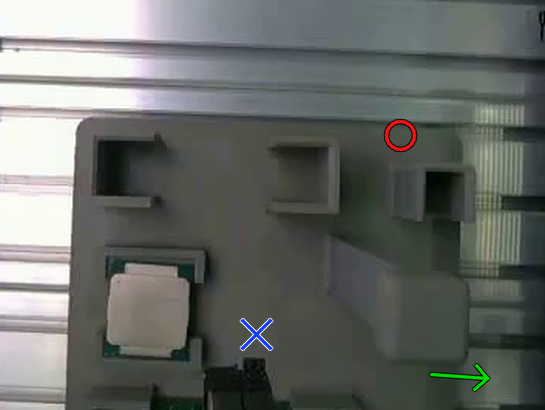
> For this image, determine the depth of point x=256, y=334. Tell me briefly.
Approximately 35.1 centimeters.
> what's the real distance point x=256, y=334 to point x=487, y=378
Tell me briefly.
roughly 13.6 centimeters
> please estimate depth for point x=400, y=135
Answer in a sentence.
The depth is 35.5 centimeters.
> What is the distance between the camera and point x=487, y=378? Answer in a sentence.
I'd say 37.5 centimeters.
